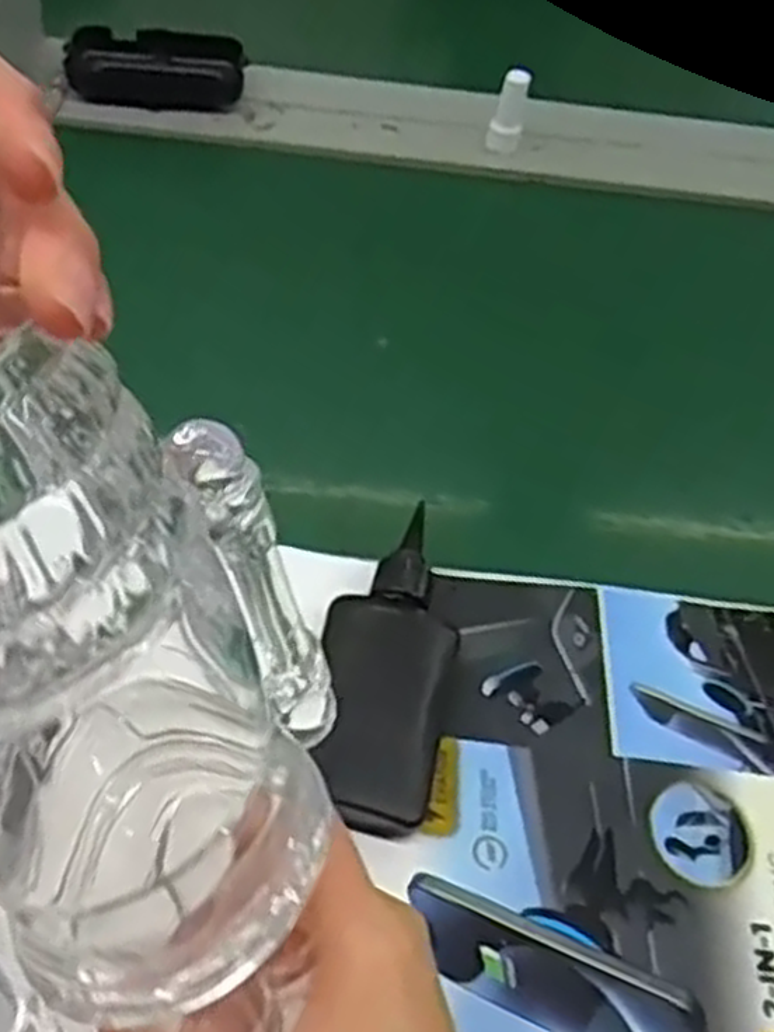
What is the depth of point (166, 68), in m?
0.641
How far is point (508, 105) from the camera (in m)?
0.632
